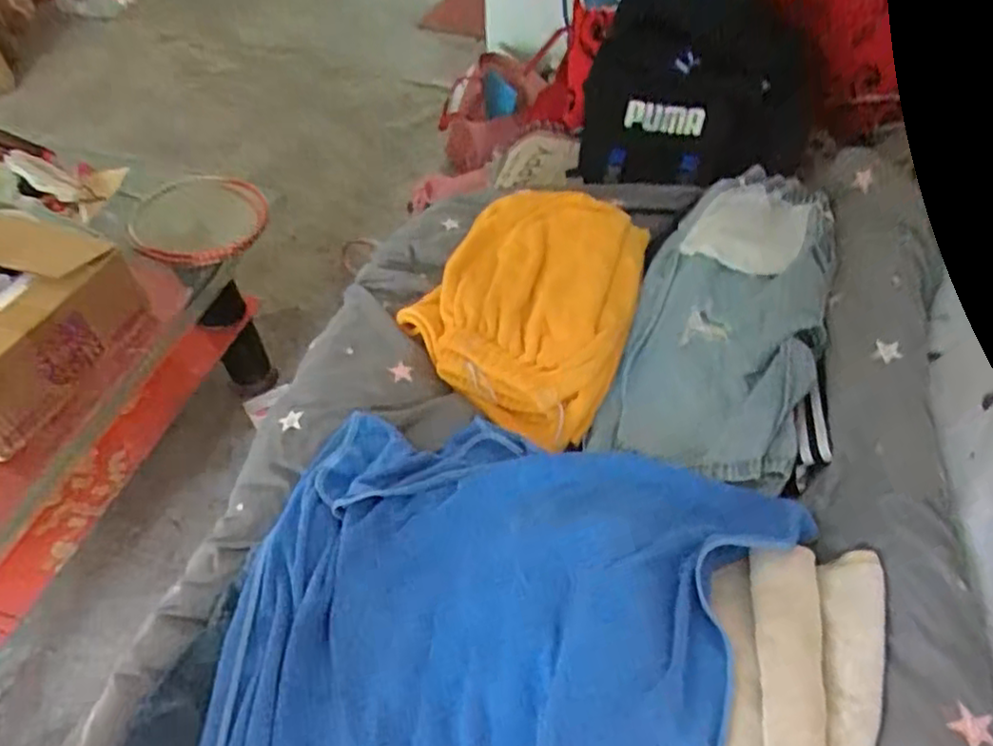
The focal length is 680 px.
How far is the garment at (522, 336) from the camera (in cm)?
90.4
